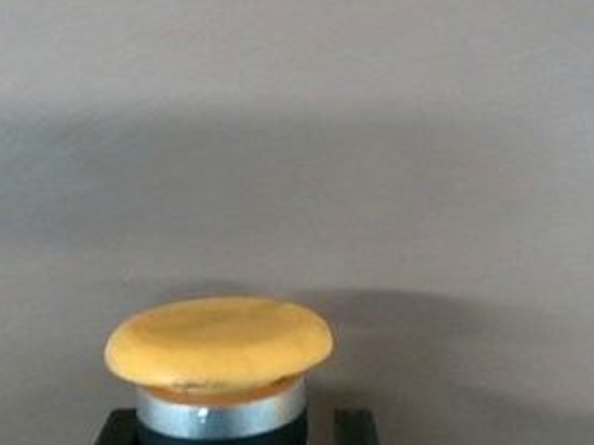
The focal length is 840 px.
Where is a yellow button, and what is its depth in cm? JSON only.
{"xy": [221, 346], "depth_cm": 13.6}
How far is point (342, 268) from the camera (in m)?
0.183
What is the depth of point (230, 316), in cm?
15.0
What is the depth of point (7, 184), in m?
0.200
